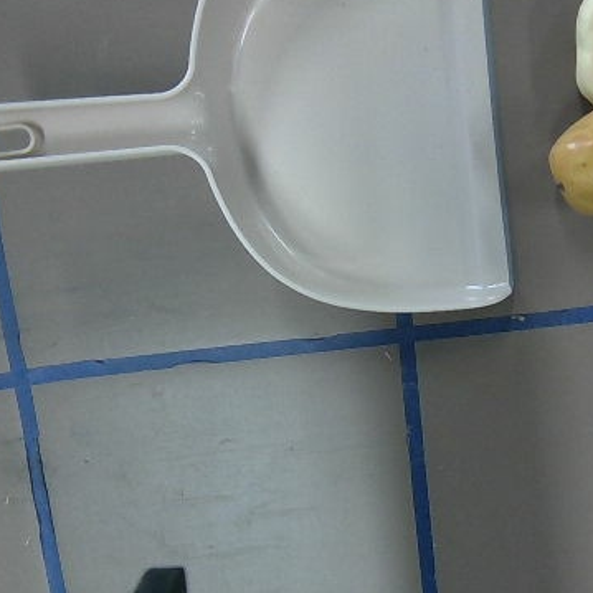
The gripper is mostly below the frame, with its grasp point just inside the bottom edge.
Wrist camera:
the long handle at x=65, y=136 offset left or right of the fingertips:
left 0.16 metres
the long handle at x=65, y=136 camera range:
0.38 metres
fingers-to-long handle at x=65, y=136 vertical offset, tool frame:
up 0.11 metres
